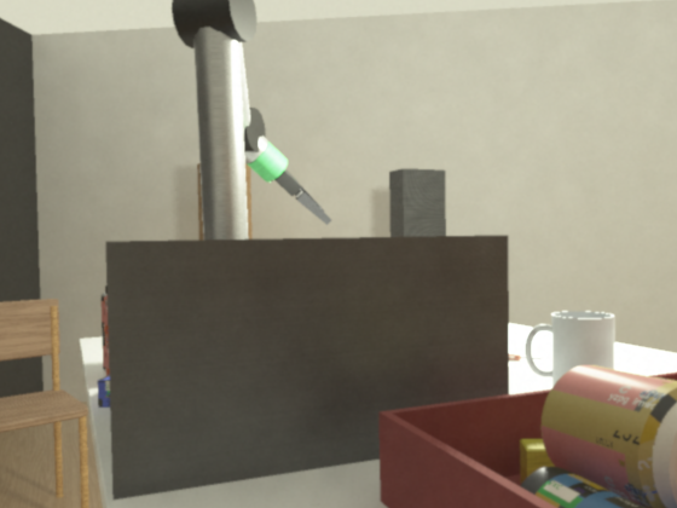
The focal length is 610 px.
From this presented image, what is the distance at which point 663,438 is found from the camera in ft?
1.120

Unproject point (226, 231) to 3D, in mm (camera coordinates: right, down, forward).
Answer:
(-193, -39, 1064)

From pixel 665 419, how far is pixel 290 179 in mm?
1215

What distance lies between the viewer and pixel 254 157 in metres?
1.443

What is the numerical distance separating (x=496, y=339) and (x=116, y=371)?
1.240 ft

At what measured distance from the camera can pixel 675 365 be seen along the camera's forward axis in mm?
1005

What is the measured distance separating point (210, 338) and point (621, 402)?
337mm

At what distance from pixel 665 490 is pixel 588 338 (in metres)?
0.485

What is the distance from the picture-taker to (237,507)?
1.654 feet

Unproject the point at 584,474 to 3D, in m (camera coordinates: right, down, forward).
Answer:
(0.161, 0.144, 0.399)

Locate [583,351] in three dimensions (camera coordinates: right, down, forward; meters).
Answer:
(0.322, 0.128, 0.803)

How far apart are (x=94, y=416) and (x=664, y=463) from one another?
662 mm

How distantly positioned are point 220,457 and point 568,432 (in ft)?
1.006

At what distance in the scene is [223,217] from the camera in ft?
3.482

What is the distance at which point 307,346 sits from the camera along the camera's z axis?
57.9 cm

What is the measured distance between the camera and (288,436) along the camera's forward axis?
57.5 cm

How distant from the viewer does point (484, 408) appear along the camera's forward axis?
53.7 cm

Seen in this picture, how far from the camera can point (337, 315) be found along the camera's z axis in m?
0.589
